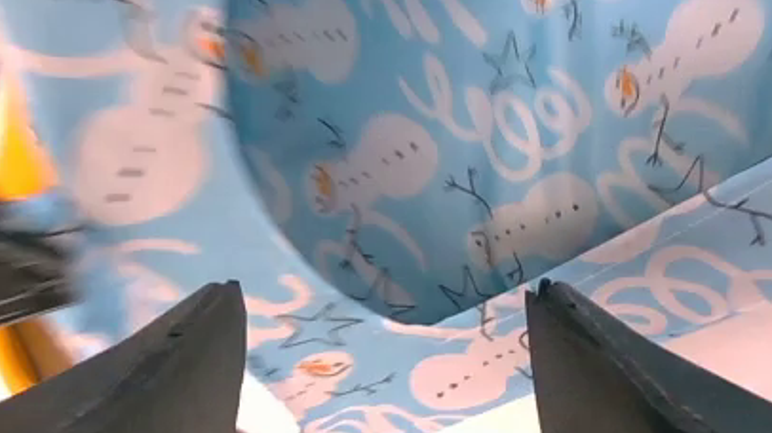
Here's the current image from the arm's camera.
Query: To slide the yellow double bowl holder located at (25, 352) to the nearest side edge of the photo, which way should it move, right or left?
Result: Left
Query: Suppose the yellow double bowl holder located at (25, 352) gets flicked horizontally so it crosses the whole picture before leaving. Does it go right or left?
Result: Right
